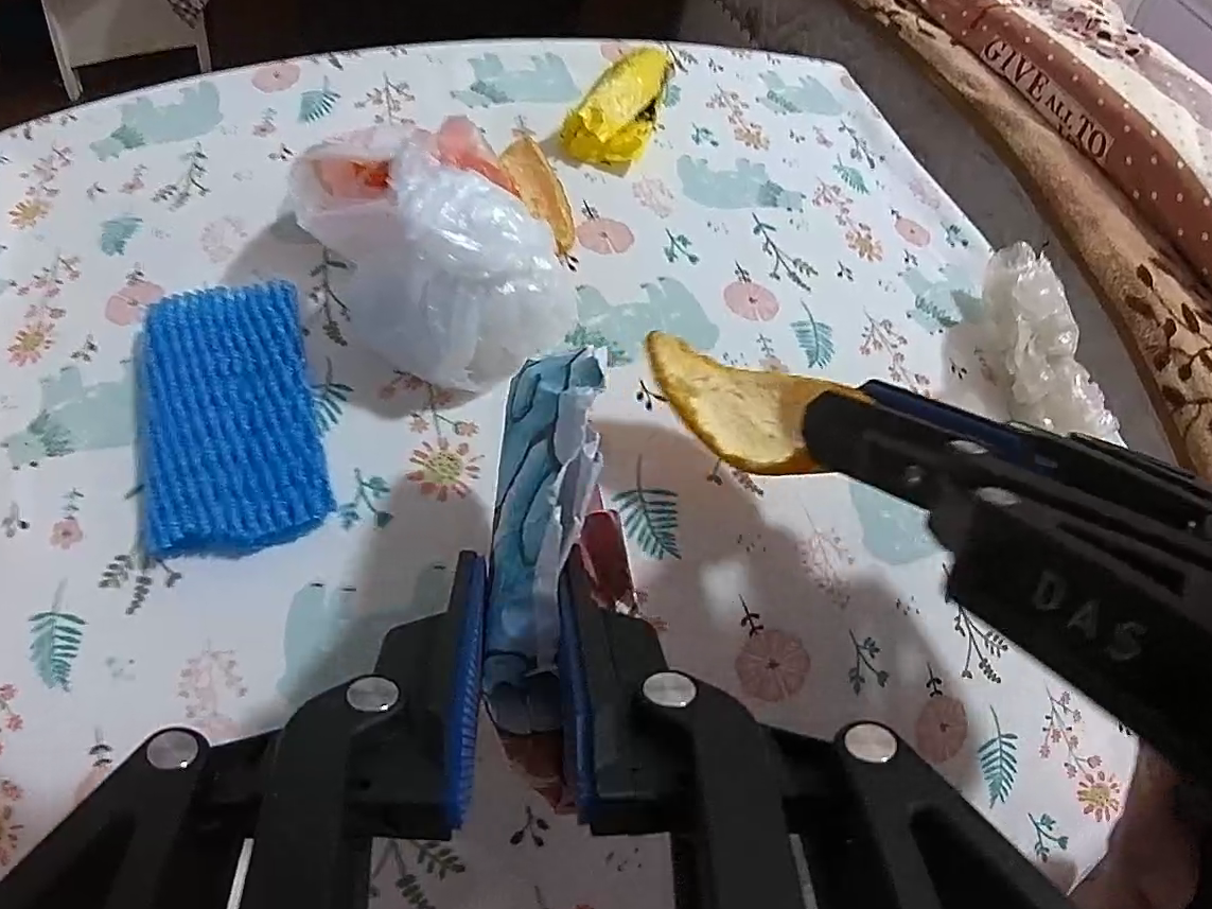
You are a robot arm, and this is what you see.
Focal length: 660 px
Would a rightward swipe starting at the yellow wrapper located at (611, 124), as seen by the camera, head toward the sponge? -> no
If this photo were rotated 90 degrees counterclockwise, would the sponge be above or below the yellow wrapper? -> below
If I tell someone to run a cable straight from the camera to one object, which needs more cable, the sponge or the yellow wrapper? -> the yellow wrapper
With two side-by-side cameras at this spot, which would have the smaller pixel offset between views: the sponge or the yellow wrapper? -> the yellow wrapper
